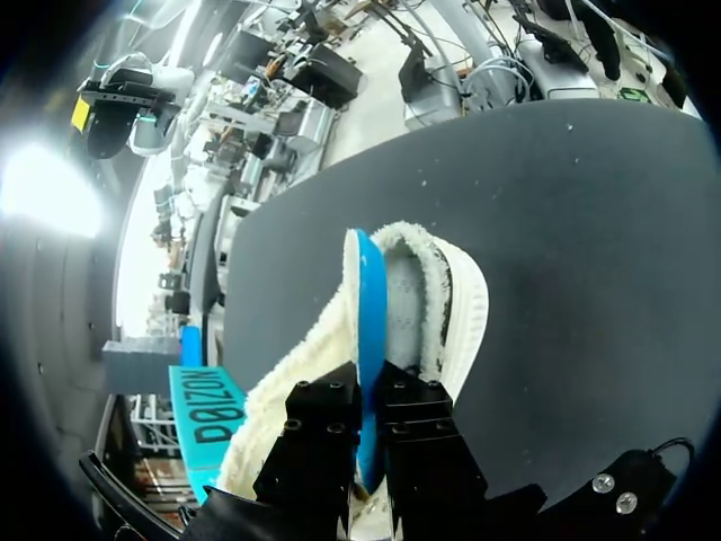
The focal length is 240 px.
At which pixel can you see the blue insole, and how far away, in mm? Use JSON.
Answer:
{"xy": [365, 327], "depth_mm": 96}

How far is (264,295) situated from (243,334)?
0.122 metres

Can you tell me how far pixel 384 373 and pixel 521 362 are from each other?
0.083 m

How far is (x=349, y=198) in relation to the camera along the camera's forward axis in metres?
0.239

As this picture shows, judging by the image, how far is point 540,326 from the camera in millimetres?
107

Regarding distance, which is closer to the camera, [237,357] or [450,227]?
[450,227]

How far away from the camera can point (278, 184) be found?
2.098 meters

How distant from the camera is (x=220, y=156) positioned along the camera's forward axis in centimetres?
285.8

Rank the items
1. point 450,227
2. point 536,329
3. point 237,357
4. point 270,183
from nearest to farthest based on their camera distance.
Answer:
point 536,329, point 450,227, point 237,357, point 270,183

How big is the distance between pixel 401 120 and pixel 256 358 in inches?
57.08

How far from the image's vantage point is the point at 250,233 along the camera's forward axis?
459 mm

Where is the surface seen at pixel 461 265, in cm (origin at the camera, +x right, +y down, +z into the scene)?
(5.1, -0.6, 12.2)

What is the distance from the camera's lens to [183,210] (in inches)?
128.83

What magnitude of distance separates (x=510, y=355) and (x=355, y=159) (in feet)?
0.790

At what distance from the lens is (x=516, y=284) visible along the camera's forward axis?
0.121 meters

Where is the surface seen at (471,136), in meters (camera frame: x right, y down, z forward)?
(0.081, -0.110, 0.150)

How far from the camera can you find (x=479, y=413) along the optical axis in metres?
0.122

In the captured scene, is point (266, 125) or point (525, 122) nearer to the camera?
point (525, 122)
